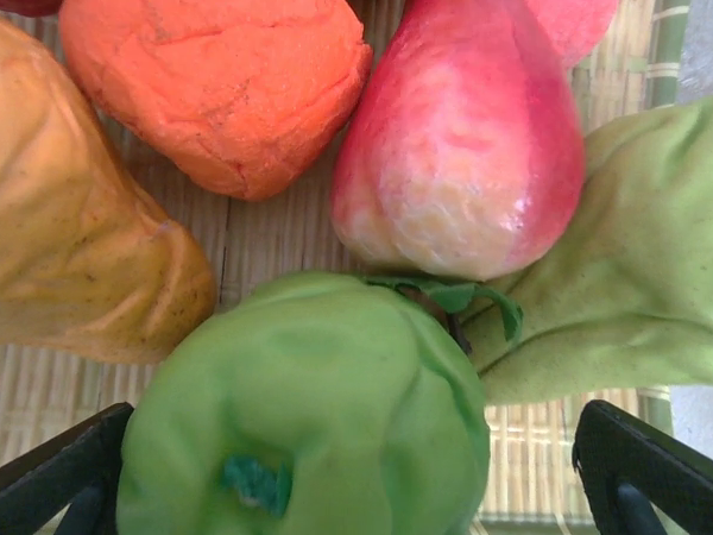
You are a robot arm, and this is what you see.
- Find how much deeper the spot at (213,260) is than the spot at (347,385) in this image.
- 6.2 cm, approximately.
- In this picture, how far from the camera is the spot at (199,337)?
- Approximately 7.8 cm.
- For the log: distance between the spot at (17,397) and the spot at (213,260)?
- Looks like 6.0 cm.
- For this image, determine the depth of the spot at (231,102).
- Looks like 8.2 cm.
